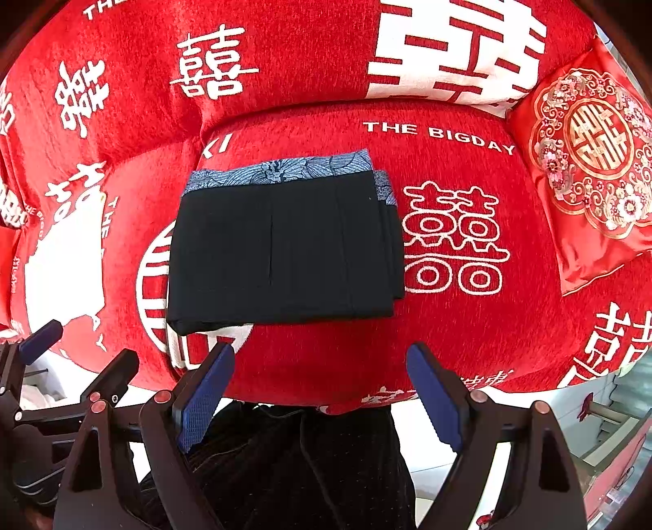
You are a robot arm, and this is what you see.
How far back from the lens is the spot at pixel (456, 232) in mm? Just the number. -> 315
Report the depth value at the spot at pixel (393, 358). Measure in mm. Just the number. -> 305
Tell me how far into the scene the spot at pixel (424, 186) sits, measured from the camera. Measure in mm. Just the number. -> 337
